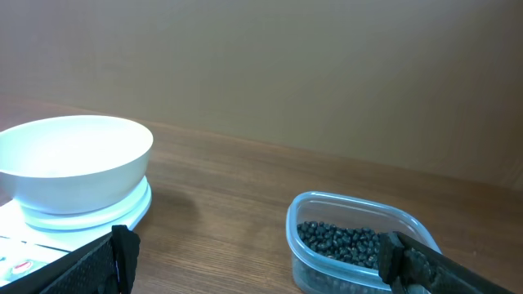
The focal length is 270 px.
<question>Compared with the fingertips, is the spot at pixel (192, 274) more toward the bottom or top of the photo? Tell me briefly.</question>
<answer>The spot at pixel (192, 274) is closer to the bottom edge than the fingertips.</answer>
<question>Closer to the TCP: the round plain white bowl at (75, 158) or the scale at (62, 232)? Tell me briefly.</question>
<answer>The answer is the scale.</answer>
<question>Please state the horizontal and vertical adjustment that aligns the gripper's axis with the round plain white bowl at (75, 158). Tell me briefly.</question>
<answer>Shift 266 mm left and 101 mm down.</answer>
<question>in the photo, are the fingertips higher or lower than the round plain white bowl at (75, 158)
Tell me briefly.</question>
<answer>In the photo, the fingertips appear lower than the round plain white bowl at (75, 158).</answer>
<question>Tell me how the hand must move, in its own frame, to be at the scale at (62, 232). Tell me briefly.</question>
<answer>You'd move 216 mm left, 134 mm down and 149 mm forward.</answer>
